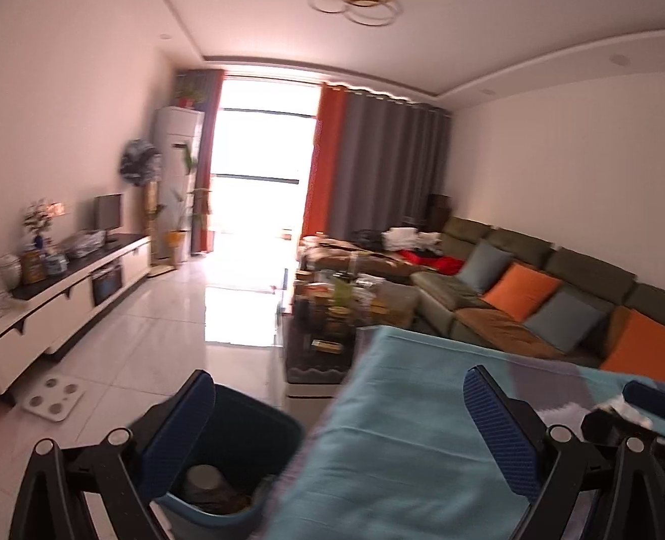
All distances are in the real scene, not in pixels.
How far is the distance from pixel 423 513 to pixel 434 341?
0.346 metres

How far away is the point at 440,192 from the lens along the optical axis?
12.899ft

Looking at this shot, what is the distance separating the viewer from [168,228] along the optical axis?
9.890 ft

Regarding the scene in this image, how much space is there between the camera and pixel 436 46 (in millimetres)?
2088

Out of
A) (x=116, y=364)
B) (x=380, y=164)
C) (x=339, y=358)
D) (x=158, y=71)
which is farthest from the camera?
(x=380, y=164)

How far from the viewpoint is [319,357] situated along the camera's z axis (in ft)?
3.400

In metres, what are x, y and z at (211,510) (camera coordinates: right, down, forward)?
(-0.181, 0.350, 0.323)

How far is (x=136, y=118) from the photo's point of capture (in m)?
2.384

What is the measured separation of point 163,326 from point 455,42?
124.77 inches

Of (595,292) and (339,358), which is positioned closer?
(339,358)

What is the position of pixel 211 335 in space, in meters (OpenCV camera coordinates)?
(-0.799, 0.421, 1.886)

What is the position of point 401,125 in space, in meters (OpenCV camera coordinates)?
(0.879, -1.884, 3.634)

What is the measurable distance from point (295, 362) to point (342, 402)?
659 millimetres

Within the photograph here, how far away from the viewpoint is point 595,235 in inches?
62.58

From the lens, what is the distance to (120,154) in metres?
2.251

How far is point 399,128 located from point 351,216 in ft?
4.374

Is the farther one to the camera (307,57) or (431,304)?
(307,57)

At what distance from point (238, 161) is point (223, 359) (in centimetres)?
289.7

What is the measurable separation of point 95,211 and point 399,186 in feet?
11.261

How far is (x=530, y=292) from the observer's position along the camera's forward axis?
68.10 inches

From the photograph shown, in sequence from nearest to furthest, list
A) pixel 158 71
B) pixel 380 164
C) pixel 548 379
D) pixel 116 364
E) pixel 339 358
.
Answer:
pixel 548 379 < pixel 339 358 < pixel 116 364 < pixel 158 71 < pixel 380 164

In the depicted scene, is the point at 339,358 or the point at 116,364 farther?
the point at 116,364

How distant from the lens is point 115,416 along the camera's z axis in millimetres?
964
